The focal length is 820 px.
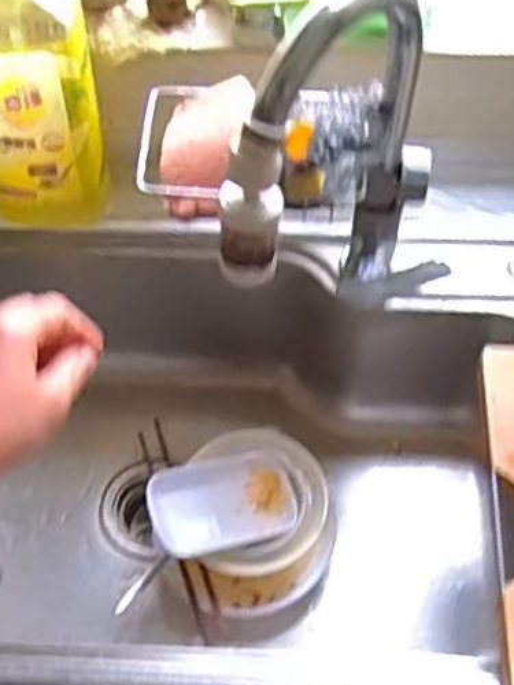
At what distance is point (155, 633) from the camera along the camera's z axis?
2.578 feet

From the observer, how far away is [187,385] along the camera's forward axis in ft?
3.002

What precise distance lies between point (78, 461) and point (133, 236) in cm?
24.7

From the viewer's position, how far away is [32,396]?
45.8cm

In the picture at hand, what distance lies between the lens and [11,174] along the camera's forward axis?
30.09 inches

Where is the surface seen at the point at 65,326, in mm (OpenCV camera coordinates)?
(-117, -8, 506)

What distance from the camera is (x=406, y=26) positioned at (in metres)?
0.558

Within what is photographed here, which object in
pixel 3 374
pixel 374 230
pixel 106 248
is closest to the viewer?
pixel 3 374

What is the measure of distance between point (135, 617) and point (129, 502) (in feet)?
0.428

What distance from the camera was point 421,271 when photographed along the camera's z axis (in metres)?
0.679

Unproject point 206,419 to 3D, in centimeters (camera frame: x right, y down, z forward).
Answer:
(-5.7, 8.9, 92.1)

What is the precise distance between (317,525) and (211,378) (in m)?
0.224

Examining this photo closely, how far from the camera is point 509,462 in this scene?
0.634 metres

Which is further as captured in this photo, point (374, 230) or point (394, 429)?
point (394, 429)

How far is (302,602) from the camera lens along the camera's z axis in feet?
2.537

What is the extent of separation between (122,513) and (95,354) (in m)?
0.380

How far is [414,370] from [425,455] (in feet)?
0.312

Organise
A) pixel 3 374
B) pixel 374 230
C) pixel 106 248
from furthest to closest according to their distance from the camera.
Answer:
pixel 106 248, pixel 374 230, pixel 3 374

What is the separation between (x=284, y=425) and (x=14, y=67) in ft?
1.456

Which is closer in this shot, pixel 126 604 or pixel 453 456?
pixel 126 604

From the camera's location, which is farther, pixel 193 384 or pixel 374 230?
pixel 193 384

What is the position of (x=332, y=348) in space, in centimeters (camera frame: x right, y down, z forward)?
(8.0, 0.9, 88.5)

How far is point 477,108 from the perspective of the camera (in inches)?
32.30
